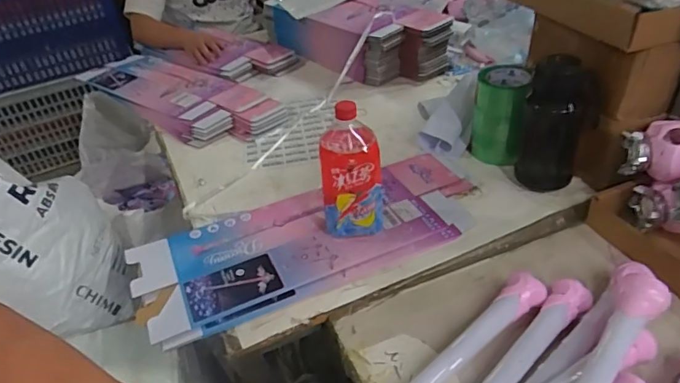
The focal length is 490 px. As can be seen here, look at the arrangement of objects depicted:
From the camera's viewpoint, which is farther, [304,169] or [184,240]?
[304,169]

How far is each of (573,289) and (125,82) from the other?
124.7 cm

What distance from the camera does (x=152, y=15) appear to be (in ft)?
5.531

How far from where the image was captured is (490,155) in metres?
0.985

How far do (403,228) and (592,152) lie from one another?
35.5 cm

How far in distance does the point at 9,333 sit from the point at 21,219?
69.3cm

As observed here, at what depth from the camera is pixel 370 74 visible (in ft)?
4.211

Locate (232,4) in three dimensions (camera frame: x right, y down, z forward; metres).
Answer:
(-0.407, -0.707, 1.860)

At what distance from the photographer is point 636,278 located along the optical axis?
586mm

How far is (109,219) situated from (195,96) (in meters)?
0.362

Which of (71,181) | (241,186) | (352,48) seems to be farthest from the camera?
(352,48)

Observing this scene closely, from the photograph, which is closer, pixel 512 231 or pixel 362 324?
pixel 362 324

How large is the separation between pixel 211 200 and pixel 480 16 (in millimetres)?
988

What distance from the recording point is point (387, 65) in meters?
1.272

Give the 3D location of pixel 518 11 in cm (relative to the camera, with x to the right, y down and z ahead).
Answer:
(52.5, -52.8, 143.6)

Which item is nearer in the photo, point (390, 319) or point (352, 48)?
point (390, 319)

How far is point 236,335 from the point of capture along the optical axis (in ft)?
2.185

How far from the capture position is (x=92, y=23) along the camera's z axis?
2.388 meters

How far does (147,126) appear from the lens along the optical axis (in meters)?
1.662

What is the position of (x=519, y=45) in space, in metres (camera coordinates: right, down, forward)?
(0.454, -0.367, 1.232)

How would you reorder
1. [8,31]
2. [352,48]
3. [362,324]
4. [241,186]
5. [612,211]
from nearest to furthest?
[362,324] → [612,211] → [241,186] → [352,48] → [8,31]

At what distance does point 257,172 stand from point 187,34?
0.774 m

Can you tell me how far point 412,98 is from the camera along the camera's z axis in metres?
1.233
